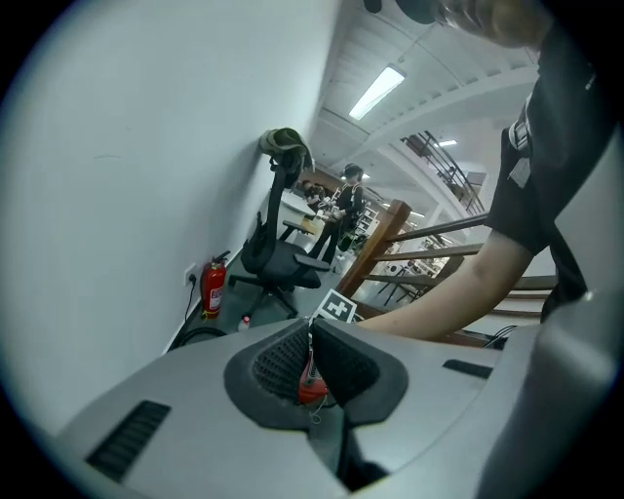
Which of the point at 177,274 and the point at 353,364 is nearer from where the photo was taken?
the point at 353,364

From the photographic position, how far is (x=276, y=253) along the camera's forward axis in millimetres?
1117

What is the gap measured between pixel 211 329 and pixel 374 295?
101.20 inches

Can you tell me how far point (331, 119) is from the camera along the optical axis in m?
2.377

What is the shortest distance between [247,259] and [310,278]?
0.470 m

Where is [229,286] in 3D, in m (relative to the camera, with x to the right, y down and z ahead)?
(-0.736, 0.325, 1.205)

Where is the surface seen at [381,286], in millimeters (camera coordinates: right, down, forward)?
(1547, 799, 3029)

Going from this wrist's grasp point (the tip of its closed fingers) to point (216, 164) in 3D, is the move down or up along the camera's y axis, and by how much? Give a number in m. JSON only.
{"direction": "up", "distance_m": 0.404}

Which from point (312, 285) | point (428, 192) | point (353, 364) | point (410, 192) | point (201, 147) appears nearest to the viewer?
point (353, 364)

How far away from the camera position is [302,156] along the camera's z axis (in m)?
0.689

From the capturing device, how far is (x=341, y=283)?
180.4cm

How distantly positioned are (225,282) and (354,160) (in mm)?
4535

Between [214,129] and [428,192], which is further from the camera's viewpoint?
[428,192]

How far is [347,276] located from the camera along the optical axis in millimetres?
1738

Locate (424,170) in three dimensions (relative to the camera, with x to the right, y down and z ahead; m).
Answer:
(2.604, -1.850, 2.661)

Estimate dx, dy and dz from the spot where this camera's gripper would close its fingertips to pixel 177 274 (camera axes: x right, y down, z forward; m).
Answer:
(-0.590, 0.053, 0.398)

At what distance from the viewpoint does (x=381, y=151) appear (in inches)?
101.13

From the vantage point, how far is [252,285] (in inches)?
53.70

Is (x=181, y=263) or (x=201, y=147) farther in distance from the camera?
(x=181, y=263)

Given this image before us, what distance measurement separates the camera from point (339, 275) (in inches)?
99.13

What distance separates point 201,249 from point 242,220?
1.985 feet

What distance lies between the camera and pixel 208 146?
382 millimetres

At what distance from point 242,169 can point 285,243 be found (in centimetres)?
76.4

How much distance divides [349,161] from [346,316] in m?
4.962

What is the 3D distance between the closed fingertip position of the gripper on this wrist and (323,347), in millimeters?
24

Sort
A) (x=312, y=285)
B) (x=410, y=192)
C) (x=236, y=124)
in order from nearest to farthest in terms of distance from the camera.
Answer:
(x=236, y=124) < (x=312, y=285) < (x=410, y=192)

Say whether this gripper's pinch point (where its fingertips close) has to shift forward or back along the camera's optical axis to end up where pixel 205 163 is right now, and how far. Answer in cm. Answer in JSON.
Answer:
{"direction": "forward", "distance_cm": 30.6}
